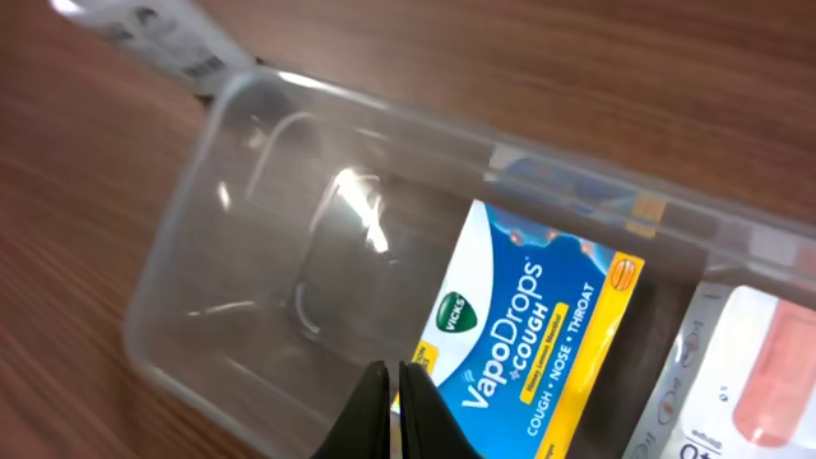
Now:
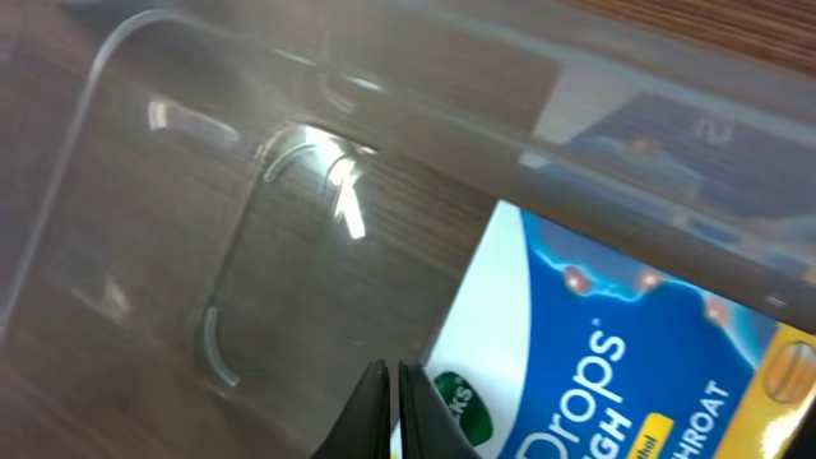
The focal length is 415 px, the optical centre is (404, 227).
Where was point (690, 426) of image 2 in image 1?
[577, 307]
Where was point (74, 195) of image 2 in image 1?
[199, 219]
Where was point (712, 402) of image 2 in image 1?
[586, 293]
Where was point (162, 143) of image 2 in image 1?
[260, 181]
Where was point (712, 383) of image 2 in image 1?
[586, 283]
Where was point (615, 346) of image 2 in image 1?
[537, 269]
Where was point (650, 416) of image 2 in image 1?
[557, 304]
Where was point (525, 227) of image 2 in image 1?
[488, 212]
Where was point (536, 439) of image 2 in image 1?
[500, 322]
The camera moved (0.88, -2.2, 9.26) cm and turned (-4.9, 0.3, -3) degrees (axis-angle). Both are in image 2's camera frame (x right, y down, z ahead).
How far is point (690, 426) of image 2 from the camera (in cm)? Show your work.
Match in image 1: (577, 307)
Lens distortion: small
Corrected for the turn = (577, 307) rotated by (4.9, -0.3, 3) degrees = (569, 279)
Parallax in y = 279 - 426 = -147 px
Pixels from centre = 279 - 227 = 52 px
Depth = (focal length * move down - pixels from centre * move ahead) / parallax = (415 * (-2.2) - 52 * 9.26) / (-147) = (-913 - 481.52) / (-147) = -1394.52 / (-147) = 9.5 cm
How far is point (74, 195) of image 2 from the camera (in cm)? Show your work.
Match in image 1: (199, 219)
Lens distortion: small
Corrected for the turn = (199, 219) rotated by (4.9, -0.3, 3) degrees = (197, 172)
Parallax in x = 197 - 74 = 123 px
Pixels from centre = 197 - 404 = -207 px
Depth = (focal length * move right - pixels from centre * move ahead) / parallax = (415 * 0.88 - (-207) * 9.26) / 123 = (365.2 - (-1916.82)) / 123 = 2282.02 / 123 = 18.6 cm
